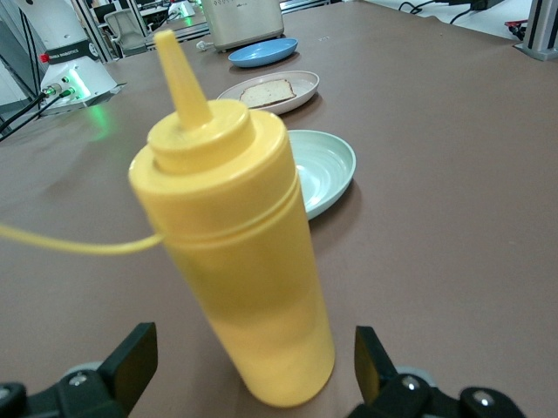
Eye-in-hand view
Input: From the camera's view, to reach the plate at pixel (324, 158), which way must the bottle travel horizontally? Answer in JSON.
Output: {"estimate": "right"}
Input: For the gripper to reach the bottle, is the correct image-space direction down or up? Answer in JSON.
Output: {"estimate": "up"}
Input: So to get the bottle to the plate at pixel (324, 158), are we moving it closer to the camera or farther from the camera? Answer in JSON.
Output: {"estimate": "farther"}
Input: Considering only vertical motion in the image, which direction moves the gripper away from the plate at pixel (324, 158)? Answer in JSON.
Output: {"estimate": "down"}
